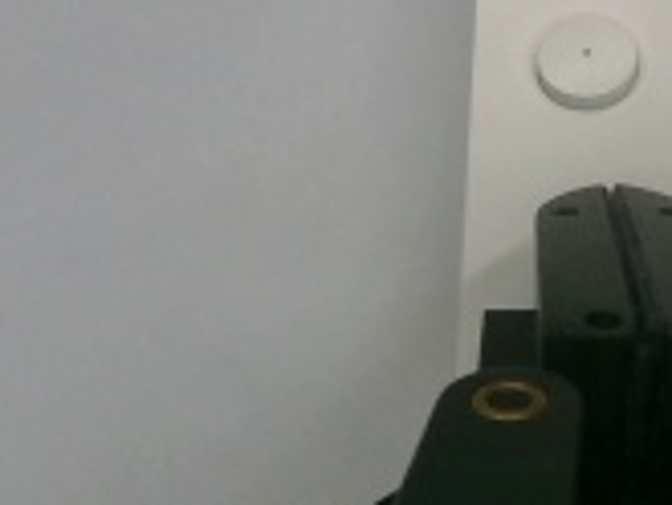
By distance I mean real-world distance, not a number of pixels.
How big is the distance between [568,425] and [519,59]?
0.245 ft

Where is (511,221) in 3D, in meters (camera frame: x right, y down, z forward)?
(0.022, -0.004, 0.108)

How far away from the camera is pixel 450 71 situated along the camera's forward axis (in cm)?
16.9

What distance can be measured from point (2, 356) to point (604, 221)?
0.389 feet

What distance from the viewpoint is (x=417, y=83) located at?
0.559 ft

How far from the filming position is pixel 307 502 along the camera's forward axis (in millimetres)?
144

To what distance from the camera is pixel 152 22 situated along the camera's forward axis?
197 millimetres

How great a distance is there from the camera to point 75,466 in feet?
0.523

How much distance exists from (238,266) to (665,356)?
102 mm

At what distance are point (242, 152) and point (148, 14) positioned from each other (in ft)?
0.140

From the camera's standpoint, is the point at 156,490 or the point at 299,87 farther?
the point at 299,87

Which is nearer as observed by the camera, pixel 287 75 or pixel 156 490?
pixel 156 490

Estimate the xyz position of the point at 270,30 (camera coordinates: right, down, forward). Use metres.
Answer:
(-0.012, -0.044, 0.187)

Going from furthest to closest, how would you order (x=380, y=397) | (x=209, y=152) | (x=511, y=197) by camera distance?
(x=209, y=152)
(x=380, y=397)
(x=511, y=197)

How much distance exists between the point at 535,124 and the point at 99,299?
0.088m

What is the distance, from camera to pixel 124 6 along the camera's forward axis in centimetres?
20.2

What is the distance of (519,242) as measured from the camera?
0.106m

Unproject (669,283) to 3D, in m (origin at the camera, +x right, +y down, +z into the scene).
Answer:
(0.032, 0.003, 0.082)

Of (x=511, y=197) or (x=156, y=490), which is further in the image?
(x=156, y=490)

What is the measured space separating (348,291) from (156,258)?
37mm

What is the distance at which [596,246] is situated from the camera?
9.2cm

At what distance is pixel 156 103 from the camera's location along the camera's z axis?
0.188m

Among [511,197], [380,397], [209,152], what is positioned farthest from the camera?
[209,152]
